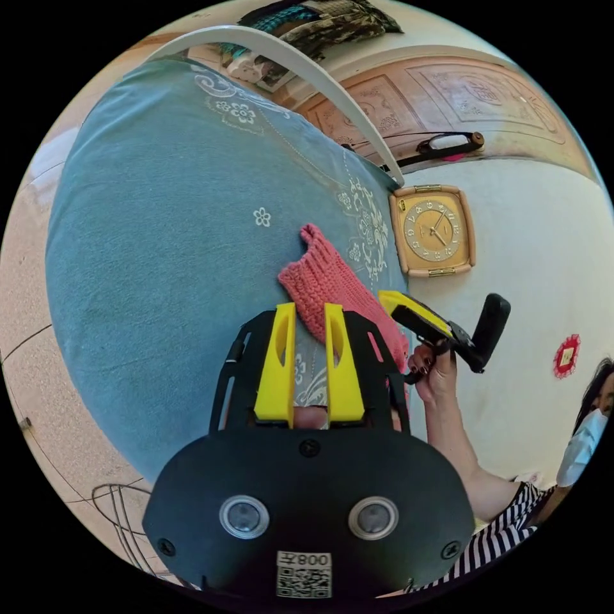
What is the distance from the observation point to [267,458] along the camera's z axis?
0.044 m

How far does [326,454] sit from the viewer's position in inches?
1.79
